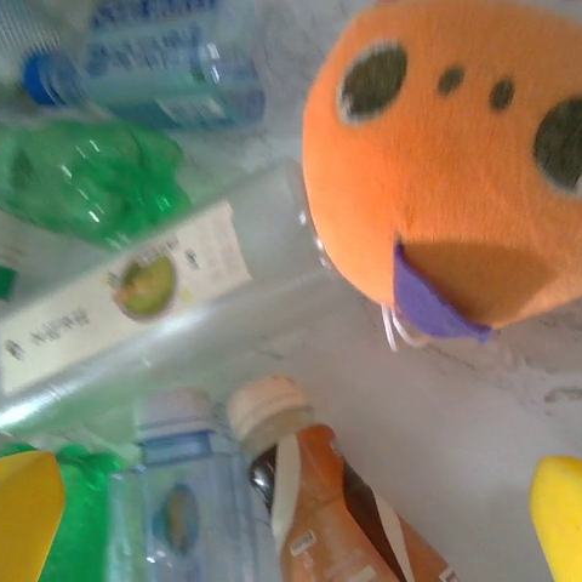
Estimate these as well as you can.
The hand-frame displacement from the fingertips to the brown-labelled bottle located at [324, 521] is 0 inches to the right, 2 inches down and 2 inches forward.
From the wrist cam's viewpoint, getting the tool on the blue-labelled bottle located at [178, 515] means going down.
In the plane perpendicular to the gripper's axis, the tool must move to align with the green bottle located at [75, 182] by 4 inches to the left and 1 inch up.
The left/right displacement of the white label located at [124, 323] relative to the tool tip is 3 inches to the left.
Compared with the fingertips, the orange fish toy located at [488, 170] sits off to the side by 2 inches to the right.
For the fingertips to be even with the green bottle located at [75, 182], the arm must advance 6 inches.
